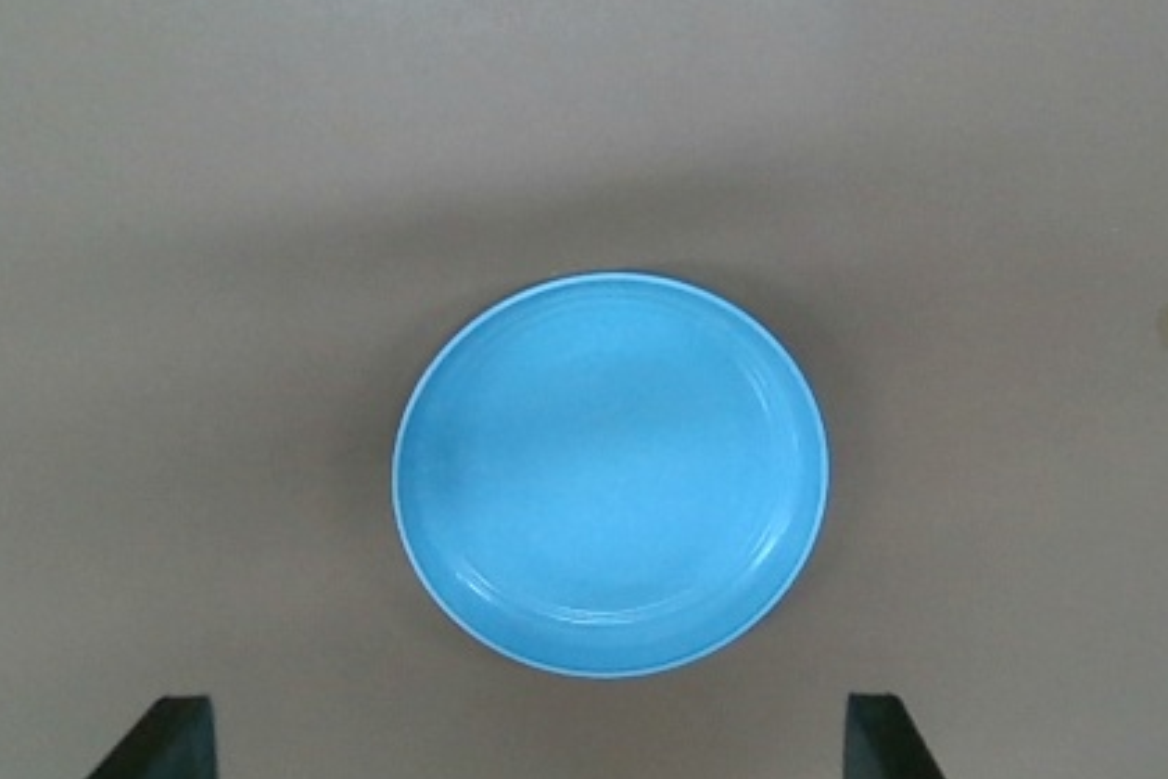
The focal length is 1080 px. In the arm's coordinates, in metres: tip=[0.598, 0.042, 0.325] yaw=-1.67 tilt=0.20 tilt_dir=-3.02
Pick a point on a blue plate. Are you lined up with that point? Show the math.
Blue plate: at (613, 440)
Spot straight below the gripper: (542, 243)
Offset right in the picture ≈ 0.030 m
Offset up in the picture ≈ -0.093 m
Picture right, in the arm's axes = (cos(yaw), sin(yaw)) = (cos(-1.67), sin(-1.67)) = (-0.099, -0.995)
Picture up, in the arm's axes = (-sin(yaw), cos(yaw)) = (0.995, -0.099)
Move = offset right · picture right + offset up · picture up = 0.030 · (-0.099, -0.995) + (-0.093) · (0.995, -0.099) = (-0.096, -0.021) m
New position = tip + move = (0.598, 0.042) + (-0.096, -0.021) = (0.502, 0.021) m
Length of the move = √((-0.096)² + (-0.021)²) = 0.098 m
Lined up (within 0.02 m)? 0.098 ≥ 0.02, so no
